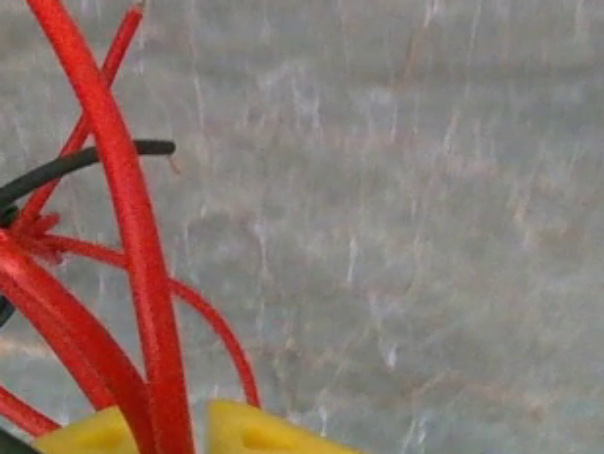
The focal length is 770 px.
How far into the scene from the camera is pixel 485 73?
0.215 meters

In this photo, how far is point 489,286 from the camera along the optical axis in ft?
0.673

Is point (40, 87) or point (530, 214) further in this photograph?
point (40, 87)

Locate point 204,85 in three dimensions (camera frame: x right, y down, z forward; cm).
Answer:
(-2.9, -4.2, 22.3)

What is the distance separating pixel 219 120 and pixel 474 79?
72 mm

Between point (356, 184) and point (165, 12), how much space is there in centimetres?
8.0

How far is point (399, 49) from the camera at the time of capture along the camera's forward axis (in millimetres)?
219

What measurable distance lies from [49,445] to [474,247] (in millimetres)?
147

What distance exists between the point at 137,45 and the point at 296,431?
170 millimetres

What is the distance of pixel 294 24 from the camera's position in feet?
0.733

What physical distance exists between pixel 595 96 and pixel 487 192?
0.038 metres

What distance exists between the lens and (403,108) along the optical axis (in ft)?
0.707

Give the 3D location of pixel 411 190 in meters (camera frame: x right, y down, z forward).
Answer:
(0.029, -0.010, 0.211)

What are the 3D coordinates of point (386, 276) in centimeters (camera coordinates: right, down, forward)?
(2.1, 1.3, 20.8)

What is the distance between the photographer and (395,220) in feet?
0.691

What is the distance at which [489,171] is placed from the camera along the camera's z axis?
0.210 m

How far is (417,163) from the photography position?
0.697 ft

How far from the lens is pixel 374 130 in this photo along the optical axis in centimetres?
21.5

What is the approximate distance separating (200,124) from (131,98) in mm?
24

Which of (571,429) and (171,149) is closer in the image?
(571,429)
